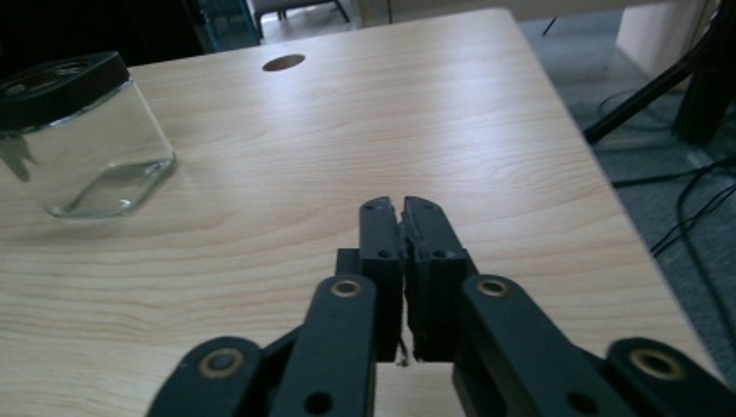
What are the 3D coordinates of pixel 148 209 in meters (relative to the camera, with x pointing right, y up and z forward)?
(-0.141, -0.001, 0.242)

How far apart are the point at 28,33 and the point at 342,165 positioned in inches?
59.57

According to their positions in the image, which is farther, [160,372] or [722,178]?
[722,178]

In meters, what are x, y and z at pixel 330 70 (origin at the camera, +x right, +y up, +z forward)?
(-0.037, 0.138, 0.379)

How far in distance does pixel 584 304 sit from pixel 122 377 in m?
0.181

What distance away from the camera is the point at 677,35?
143.5 centimetres

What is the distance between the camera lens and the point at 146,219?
0.765 feet

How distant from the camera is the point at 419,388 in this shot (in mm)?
126

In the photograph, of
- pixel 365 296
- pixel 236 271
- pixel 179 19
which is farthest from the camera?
pixel 179 19

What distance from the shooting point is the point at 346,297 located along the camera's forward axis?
0.223 ft

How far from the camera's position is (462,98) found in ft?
0.922

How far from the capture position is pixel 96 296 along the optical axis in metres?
0.188

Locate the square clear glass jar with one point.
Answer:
[91,148]

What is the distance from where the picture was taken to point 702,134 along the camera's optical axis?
1.238m

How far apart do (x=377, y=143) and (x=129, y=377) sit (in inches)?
7.17

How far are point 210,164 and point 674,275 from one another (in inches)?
41.92

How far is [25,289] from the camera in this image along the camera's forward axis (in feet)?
0.667

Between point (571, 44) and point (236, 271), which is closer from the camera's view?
point (236, 271)
